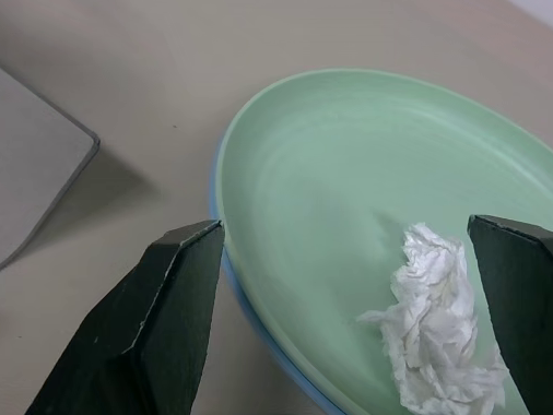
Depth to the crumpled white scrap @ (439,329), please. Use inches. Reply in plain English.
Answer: The crumpled white scrap @ (439,329) has a depth from the camera of 5.6 inches.
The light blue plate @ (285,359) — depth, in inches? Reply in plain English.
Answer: From the lens, the light blue plate @ (285,359) is about 4.6 inches away.
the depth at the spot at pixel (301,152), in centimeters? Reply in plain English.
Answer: The spot at pixel (301,152) appears at a camera distance of 19.3 centimeters.
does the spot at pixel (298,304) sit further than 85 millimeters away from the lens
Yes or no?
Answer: yes
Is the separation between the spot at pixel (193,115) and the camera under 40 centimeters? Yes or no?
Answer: yes
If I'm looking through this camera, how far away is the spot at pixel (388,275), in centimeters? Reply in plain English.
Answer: The spot at pixel (388,275) is at a depth of 16.6 centimeters.
